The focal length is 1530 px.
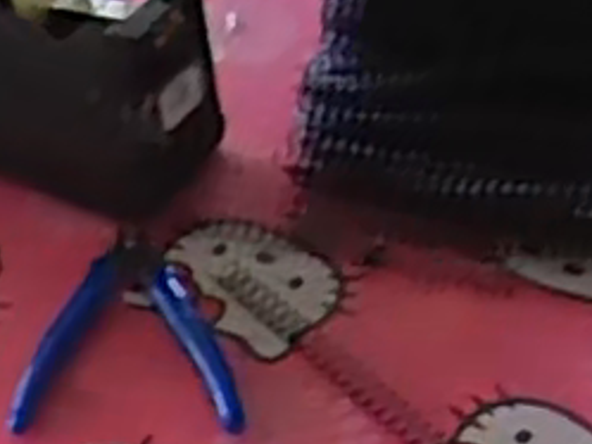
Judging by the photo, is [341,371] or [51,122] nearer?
[341,371]

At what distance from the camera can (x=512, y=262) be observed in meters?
0.66

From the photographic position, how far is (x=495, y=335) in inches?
24.47

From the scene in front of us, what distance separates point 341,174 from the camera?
2.212 ft

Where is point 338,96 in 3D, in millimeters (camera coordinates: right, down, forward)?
(20, -58, 702)

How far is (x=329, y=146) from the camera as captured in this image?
68.3cm

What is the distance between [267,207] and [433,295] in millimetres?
88

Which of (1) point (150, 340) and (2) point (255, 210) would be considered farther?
(2) point (255, 210)

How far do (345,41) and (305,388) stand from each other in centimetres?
19.6

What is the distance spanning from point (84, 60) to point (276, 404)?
0.17m

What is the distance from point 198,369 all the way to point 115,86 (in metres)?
0.13

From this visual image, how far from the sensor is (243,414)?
0.58 m

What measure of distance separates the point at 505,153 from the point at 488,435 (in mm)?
157

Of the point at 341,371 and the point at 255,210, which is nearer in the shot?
the point at 341,371

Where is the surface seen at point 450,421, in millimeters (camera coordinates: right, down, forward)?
(58, 75, 582)

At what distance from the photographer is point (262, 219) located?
0.67m

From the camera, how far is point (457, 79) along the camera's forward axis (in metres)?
0.68

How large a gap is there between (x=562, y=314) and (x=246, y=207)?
0.472 ft

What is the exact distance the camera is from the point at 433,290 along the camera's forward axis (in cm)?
64.0

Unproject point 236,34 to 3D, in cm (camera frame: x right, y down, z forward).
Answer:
(-3.1, -9.7, 78.8)

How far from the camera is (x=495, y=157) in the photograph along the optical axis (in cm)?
68.6
